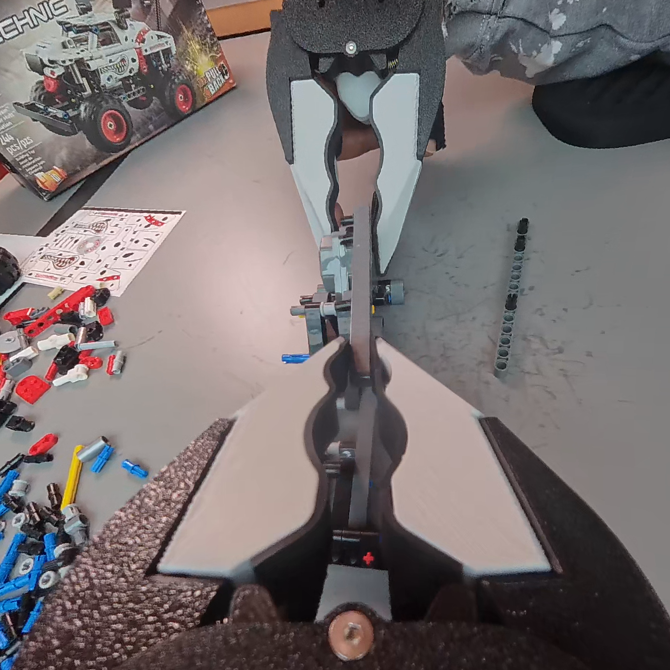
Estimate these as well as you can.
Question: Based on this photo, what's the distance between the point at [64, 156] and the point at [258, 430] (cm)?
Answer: Estimated: 49.5 centimetres.

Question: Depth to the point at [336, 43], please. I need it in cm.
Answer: Maybe 22.4 centimetres.

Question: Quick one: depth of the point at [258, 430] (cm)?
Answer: Around 9.2 centimetres.

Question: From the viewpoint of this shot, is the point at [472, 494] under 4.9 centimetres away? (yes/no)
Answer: No

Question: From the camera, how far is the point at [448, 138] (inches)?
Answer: I'd estimate 14.0 inches.

